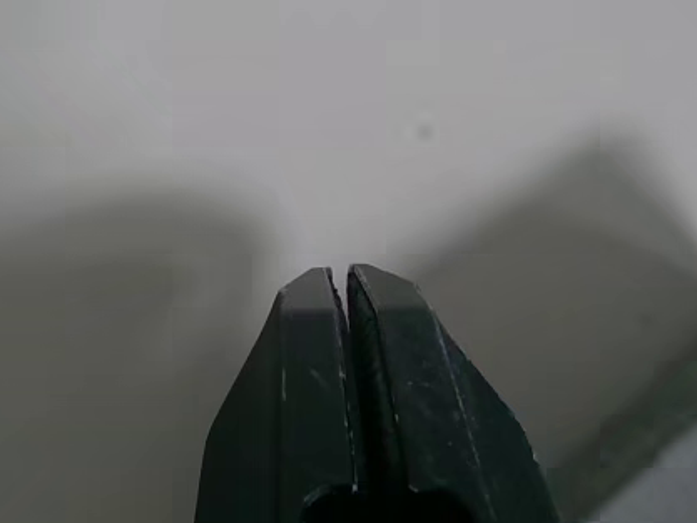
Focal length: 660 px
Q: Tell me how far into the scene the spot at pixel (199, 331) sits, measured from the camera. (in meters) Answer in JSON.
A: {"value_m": 0.106}
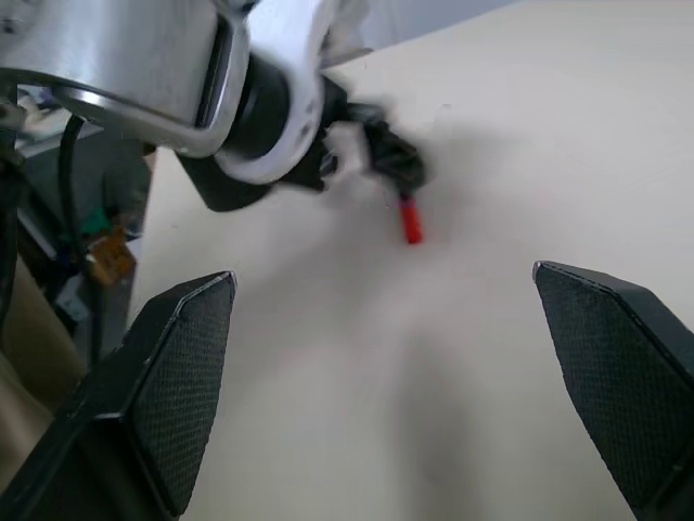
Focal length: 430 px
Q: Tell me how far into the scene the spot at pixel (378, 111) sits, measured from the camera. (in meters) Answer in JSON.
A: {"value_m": 0.250}
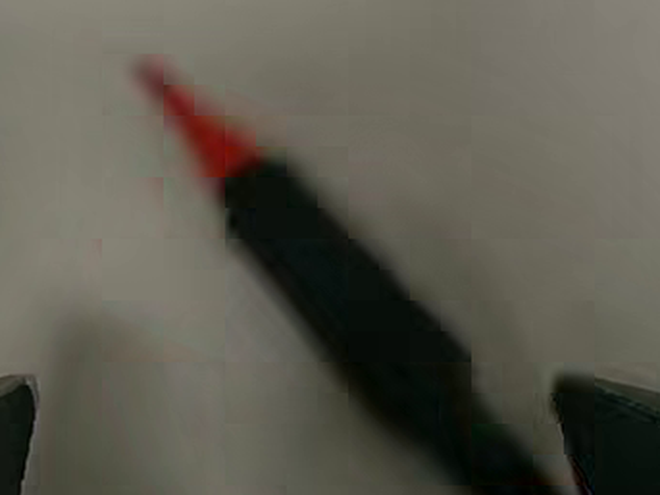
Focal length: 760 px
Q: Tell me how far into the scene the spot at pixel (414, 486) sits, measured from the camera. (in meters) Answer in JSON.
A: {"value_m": 0.108}
